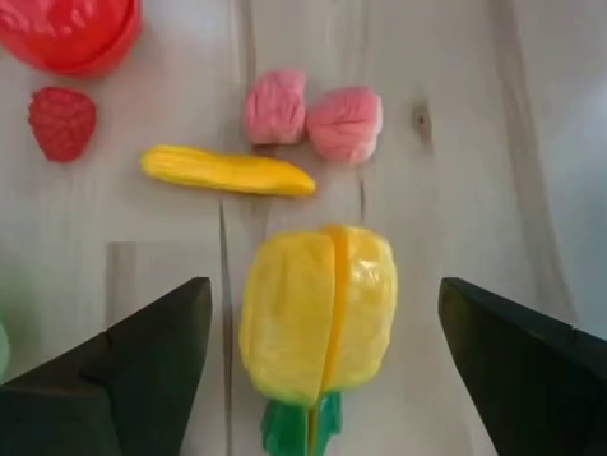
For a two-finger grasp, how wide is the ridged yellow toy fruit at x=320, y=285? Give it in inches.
1.8
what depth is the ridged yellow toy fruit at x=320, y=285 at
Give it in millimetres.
122
